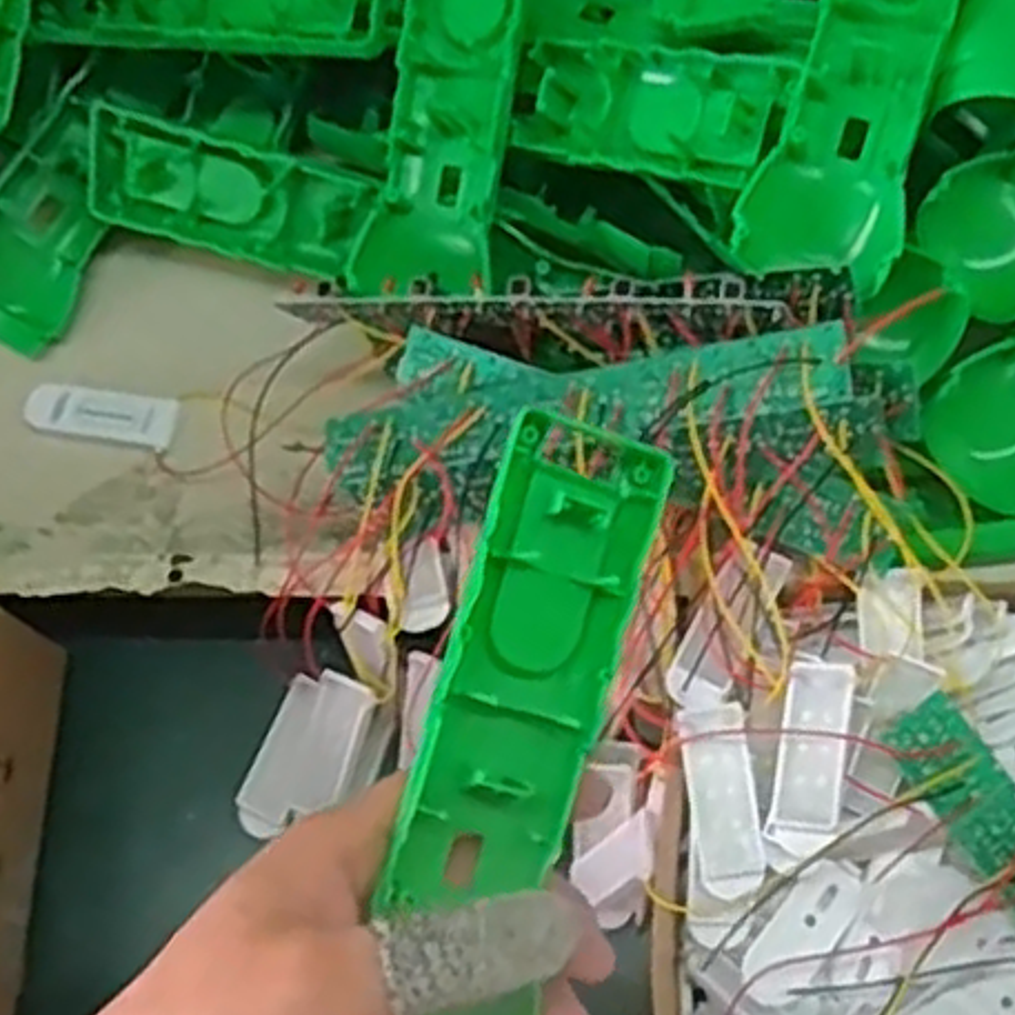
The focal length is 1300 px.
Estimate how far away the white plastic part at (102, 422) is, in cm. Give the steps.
Edge pixels: (24, 405), (177, 427)
Actual span ≈ 5.8 cm
Span in the image = √((177 - 24)² + (427 - 405)²) = 155 px
Distance = focal length · actual span / span in the image = 1300 · 5.8 / 155 = 48.6 cm
